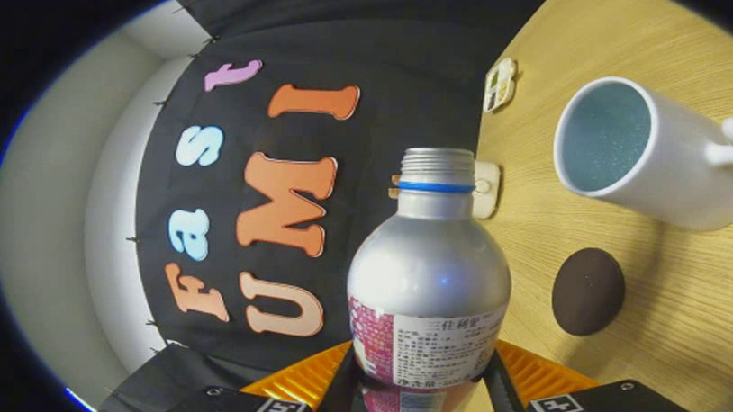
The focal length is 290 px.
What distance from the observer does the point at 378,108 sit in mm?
874

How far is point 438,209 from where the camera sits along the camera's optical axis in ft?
0.337

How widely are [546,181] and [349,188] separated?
641 mm

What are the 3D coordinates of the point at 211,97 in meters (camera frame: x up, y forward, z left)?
(0.478, 0.924, 0.591)

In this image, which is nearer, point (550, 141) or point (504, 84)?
point (550, 141)

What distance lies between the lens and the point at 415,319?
90 mm

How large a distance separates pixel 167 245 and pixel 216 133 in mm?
528

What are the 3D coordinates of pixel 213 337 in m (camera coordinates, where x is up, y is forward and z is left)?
(-0.590, 0.994, 0.664)

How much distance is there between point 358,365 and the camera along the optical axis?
0.118m

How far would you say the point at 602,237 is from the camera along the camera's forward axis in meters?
0.202

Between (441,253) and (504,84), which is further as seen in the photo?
(504,84)

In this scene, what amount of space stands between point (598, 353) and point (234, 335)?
1.186 meters

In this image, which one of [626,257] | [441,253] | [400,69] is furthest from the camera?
[400,69]

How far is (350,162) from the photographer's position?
89.7 centimetres

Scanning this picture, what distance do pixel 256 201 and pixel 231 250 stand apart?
218mm

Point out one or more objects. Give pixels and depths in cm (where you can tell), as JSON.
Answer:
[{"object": "wooden table", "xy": [728, 328]}, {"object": "white cup", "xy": [660, 157]}, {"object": "pale wall", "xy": [52, 220]}, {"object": "silver bottle", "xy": [429, 265], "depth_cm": 9.4}, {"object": "round dark brown coaster", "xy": [588, 291], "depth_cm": 20.4}]

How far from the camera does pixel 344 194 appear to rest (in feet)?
2.977

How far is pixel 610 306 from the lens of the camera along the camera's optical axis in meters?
0.169
